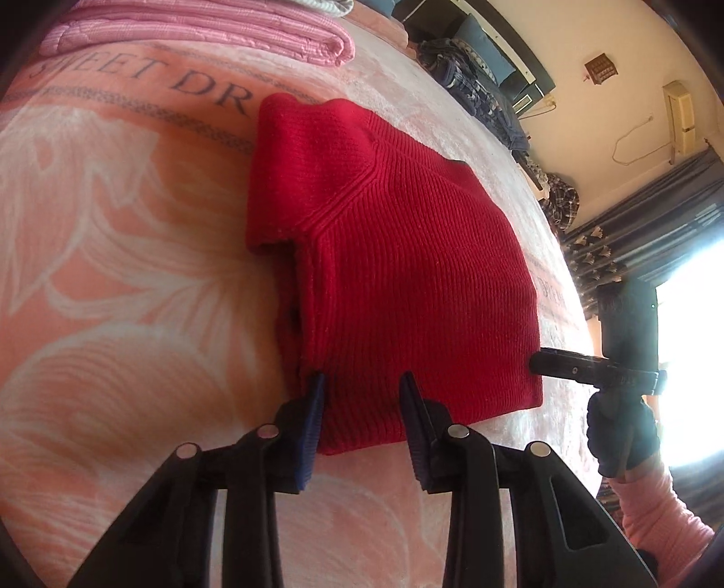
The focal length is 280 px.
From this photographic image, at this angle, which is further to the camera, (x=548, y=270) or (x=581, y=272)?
(x=581, y=272)

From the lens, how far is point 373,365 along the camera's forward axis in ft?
0.427

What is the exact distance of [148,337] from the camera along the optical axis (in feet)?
0.276

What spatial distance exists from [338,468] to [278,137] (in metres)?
0.171

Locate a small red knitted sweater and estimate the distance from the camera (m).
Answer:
[398,281], 0.147 m

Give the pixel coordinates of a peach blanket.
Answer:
(113,272)

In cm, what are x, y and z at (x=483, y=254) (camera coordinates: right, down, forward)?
(9.1, -3.9, 19.1)

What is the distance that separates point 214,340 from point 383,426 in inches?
3.35

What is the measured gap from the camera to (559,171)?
5.693ft

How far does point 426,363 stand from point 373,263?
6.1 centimetres

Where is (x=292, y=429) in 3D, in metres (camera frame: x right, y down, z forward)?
(-0.021, 0.037, 0.077)

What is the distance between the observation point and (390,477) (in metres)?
0.124

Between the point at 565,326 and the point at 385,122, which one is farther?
the point at 565,326

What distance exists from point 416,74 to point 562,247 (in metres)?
2.523

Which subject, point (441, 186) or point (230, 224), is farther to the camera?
point (441, 186)

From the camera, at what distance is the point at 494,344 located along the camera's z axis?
0.176m

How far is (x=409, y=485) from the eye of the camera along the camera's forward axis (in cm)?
12.8

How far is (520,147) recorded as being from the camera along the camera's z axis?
1160mm

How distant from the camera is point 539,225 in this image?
26.21 inches
